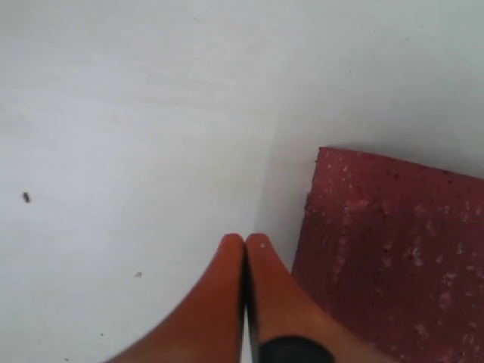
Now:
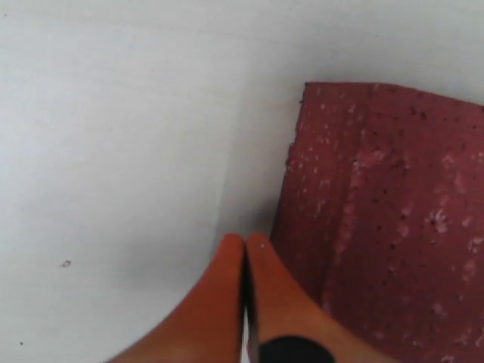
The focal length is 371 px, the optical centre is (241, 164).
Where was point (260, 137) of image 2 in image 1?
[284, 187]
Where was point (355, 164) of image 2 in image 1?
[345, 208]
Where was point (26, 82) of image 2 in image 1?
[125, 145]
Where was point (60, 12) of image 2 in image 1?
[150, 100]
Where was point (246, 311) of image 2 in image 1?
on the gripper
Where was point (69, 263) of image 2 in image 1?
[140, 274]
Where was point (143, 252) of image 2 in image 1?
[193, 270]
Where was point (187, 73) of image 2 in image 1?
[232, 140]
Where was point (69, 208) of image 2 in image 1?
[144, 233]
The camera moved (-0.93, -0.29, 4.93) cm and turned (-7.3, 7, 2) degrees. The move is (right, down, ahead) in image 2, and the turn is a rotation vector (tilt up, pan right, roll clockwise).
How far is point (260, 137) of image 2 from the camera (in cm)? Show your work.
Match in image 1: (284, 187)
Lens distortion: small
Without the rotation = (284, 187) rotated by (7.3, -7, -2) degrees = (238, 139)
Shift in x = 238 - 260 = -22 px
Pixels from centre = 238 - 241 = -3 px
Depth = (focal length * move right - pixels from centre * move ahead) / shift = (371 * (-0.93) - (-3) * 4.93) / (-22) = (-345.03 - (-14.79)) / (-22) = -330.24 / (-22) = 15.0 cm
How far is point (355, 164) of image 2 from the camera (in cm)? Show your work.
Match in image 1: (345, 208)
Lens distortion: small
Without the rotation = (345, 208) rotated by (7.3, -7, -2) degrees = (298, 157)
Shift in x = 298 - 355 = -57 px
Pixels from centre = 298 - 241 = 57 px
Depth = (focal length * move right - pixels from centre * move ahead) / shift = (371 * (-0.93) - 57 * 4.93) / (-57) = (-345.03 - 281.01) / (-57) = -626.04 / (-57) = 11.0 cm
